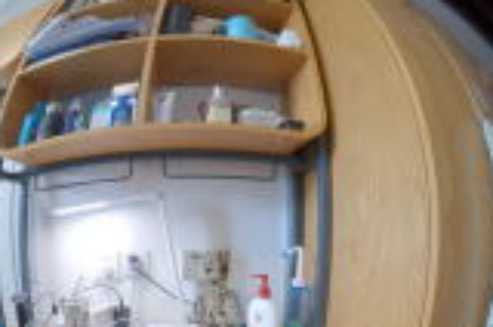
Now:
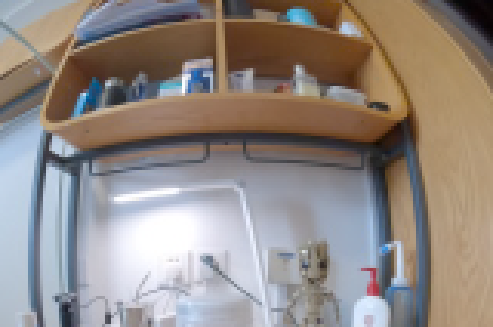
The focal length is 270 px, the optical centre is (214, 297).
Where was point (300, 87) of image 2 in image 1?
[211, 114]
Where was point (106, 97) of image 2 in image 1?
[46, 123]
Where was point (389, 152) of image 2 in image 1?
[305, 163]
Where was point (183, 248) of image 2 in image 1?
[113, 249]
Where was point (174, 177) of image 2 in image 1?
[104, 190]
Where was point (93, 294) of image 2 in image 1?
[42, 291]
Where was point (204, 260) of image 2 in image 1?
[130, 260]
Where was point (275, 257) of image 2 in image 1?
[189, 258]
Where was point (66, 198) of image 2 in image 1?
[17, 205]
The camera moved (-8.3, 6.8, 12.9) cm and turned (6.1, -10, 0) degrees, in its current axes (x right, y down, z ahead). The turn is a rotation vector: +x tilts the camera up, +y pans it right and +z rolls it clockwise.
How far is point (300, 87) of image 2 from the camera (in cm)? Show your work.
Match in image 1: (211, 114)
Lens distortion: too large to triangulate
Depth by eye ≈ 37.8 cm
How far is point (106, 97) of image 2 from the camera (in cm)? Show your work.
Match in image 1: (46, 123)
Lens distortion: too large to triangulate
Depth by eye ≈ 43.1 cm
